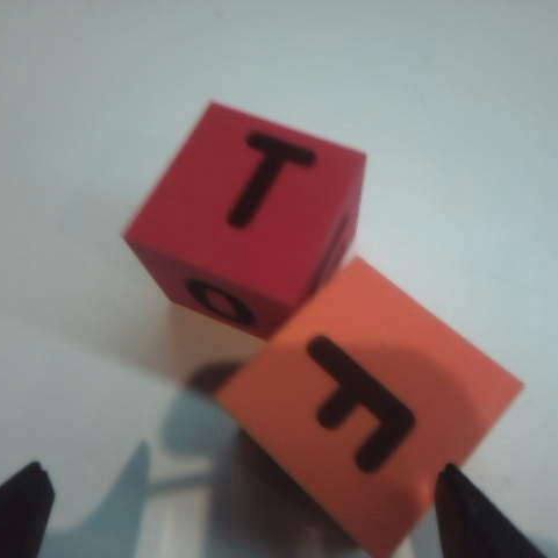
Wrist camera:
What is the remaining forward travel for the fingers to reach the orange block at pixel [365, 395]? Round it. Tell me briefly. Answer: Approximately 1 in.
Do we move right or left to line up with the orange block at pixel [365, 395]? Tell me briefly. Answer: Easy: right.
